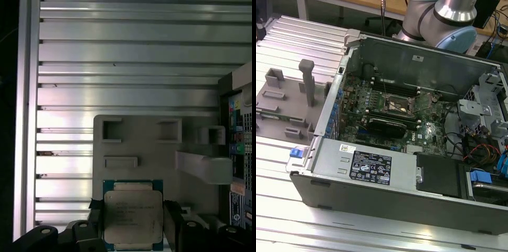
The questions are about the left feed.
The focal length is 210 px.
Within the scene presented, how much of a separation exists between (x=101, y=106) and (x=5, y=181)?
1.02 meters

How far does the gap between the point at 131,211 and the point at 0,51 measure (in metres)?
1.34

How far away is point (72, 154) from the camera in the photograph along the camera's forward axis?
1.174ft

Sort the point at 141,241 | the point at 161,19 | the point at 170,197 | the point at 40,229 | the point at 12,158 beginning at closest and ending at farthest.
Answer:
1. the point at 40,229
2. the point at 141,241
3. the point at 170,197
4. the point at 161,19
5. the point at 12,158

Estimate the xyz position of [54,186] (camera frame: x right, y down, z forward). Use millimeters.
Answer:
(-123, 104, 352)

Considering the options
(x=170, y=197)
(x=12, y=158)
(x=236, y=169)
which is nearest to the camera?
(x=236, y=169)

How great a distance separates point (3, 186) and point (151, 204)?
1206 millimetres

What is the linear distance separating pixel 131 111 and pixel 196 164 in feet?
0.50

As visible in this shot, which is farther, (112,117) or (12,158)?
(12,158)

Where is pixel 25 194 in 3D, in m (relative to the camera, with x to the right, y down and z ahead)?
(-0.174, 0.119, 0.351)

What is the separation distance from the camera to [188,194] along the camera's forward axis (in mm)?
355

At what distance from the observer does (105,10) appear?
37.6cm

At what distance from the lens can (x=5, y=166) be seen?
3.642 ft

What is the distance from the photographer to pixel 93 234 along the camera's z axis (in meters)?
0.10

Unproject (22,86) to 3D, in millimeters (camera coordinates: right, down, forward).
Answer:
(-181, -70, 359)

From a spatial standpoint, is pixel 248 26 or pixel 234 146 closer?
pixel 234 146

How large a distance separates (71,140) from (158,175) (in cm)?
16.2

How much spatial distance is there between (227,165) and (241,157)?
4.74 inches

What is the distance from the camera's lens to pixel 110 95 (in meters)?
0.37

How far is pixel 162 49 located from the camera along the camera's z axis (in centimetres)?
37.6

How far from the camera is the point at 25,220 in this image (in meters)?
0.35

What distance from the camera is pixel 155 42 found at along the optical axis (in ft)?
1.24

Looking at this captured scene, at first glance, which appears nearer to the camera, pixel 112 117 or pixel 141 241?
pixel 141 241
